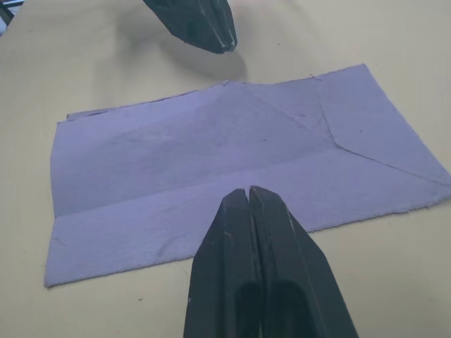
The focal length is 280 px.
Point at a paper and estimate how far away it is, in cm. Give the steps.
Location: (144, 172)
Endpoints: (53, 202), (410, 127)
Size in pixels = √((410 - 53)² + (202 - 127)²) = 365 px
Real size ≈ 15.0 cm
Distance = focal length × real size / size in pixels = 280 × 15.0 / 365 = 11.5 cm
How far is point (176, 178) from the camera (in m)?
0.114
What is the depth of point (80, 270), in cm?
9.5
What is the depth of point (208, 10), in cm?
12.0
